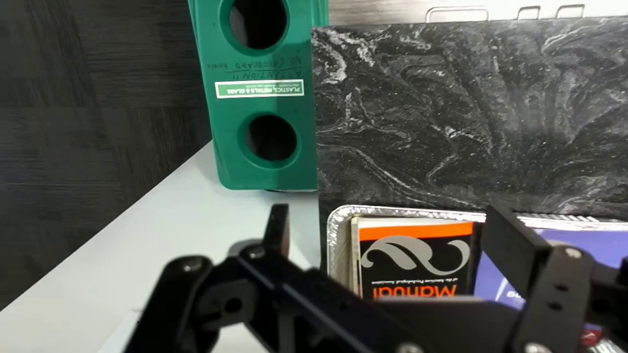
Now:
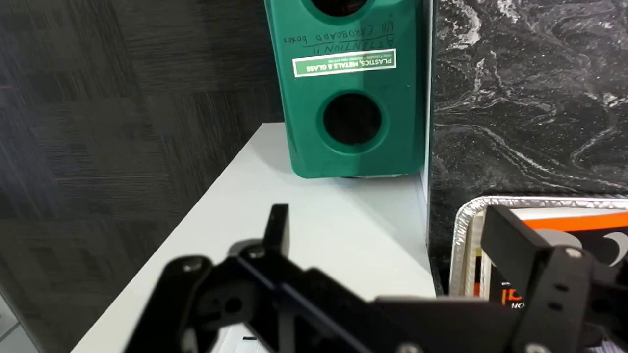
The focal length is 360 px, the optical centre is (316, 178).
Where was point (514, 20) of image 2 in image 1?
[371, 64]
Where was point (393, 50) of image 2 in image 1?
[301, 80]
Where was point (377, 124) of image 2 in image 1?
[293, 144]
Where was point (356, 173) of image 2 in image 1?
[276, 187]
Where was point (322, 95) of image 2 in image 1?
[242, 115]
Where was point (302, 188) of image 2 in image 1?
[233, 199]
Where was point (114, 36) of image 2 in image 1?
[74, 48]
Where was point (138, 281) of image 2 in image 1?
[53, 275]
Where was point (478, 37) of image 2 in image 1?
[344, 75]
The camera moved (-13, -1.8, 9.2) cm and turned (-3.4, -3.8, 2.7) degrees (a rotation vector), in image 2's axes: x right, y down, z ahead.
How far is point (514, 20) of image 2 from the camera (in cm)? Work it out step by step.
In image 1: (371, 64)
Lens distortion: small
Without the rotation = (371, 64) rotated by (3.4, 3.8, -2.7) degrees = (391, 35)
Parallax in x = 391 - 514 = -123 px
Pixels from centre = 391 - 316 = 75 px
Depth = (focal length * move right - pixels from centre * move ahead) / parallax = (360 * (-13) - 75 * 9.2) / (-123) = (-4680 - 690) / (-123) = -5370 / (-123) = 43.7 cm
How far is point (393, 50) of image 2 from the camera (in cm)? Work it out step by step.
In image 1: (301, 80)
Lens distortion: small
Without the rotation = (301, 80) rotated by (3.4, 3.8, -2.7) degrees = (320, 57)
Parallax in x = 320 - 393 = -73 px
Pixels from centre = 320 - 316 = 4 px
Depth = (focal length * move right - pixels from centre * move ahead) / parallax = (360 * (-13) - 4 * 9.2) / (-73) = (-4680 - 36.8) / (-73) = -4716.8 / (-73) = 64.6 cm
